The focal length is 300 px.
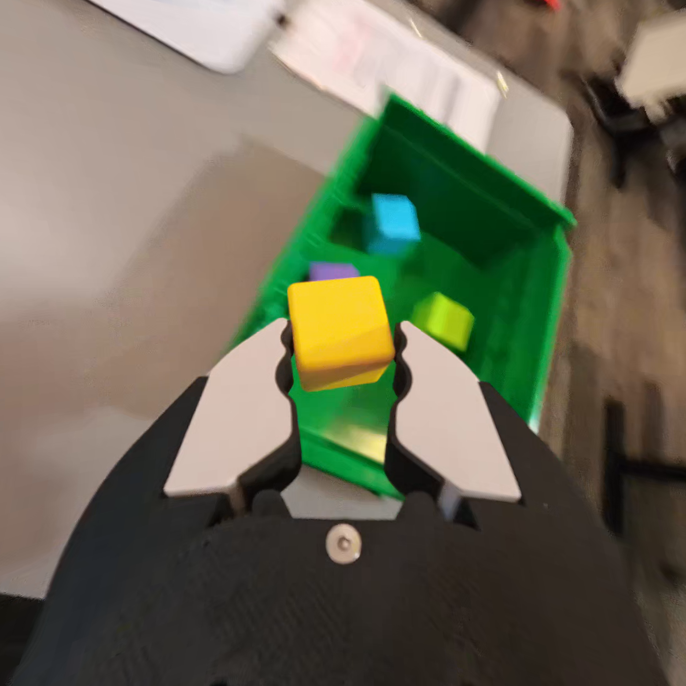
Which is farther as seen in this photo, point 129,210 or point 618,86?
point 618,86

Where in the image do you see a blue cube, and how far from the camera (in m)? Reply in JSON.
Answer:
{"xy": [393, 222], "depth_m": 0.285}

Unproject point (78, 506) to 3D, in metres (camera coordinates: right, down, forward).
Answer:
(-0.187, 0.115, 0.212)

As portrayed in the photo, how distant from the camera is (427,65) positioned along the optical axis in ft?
1.346

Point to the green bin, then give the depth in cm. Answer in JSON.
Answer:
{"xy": [431, 166], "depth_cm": 28.0}

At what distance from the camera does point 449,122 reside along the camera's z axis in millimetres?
399

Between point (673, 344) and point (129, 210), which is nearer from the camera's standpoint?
point (129, 210)

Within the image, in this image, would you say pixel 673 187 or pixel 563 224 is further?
pixel 673 187

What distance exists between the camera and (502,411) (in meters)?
0.083

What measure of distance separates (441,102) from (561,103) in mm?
2056

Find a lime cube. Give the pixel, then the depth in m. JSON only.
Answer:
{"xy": [444, 321], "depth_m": 0.279}

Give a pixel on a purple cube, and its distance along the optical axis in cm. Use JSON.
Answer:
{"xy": [332, 271], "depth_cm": 25.4}

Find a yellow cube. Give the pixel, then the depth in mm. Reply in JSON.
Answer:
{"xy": [338, 328], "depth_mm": 123}

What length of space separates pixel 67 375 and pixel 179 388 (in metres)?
0.077

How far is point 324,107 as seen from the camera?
346 millimetres

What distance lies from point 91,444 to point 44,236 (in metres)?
0.170

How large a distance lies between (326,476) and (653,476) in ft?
5.010

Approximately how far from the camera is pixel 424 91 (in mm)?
397

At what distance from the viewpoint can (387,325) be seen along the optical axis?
0.126 meters

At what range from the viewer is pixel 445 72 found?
419 millimetres

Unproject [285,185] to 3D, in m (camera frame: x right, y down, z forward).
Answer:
(-0.061, -0.166, 0.310)

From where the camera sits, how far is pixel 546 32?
183.1 cm
